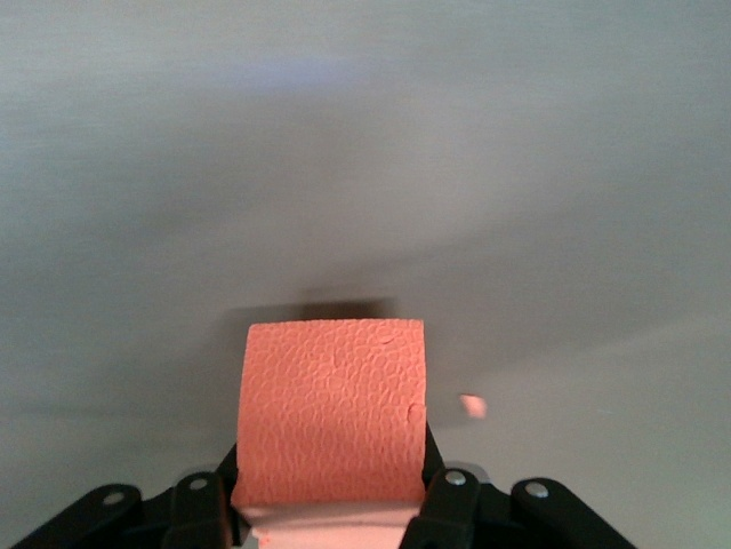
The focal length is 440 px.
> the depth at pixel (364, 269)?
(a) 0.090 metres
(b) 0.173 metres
(b)
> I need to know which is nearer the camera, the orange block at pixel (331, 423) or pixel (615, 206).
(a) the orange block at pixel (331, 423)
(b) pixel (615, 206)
(a)
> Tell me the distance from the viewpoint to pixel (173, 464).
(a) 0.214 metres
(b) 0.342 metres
(a)
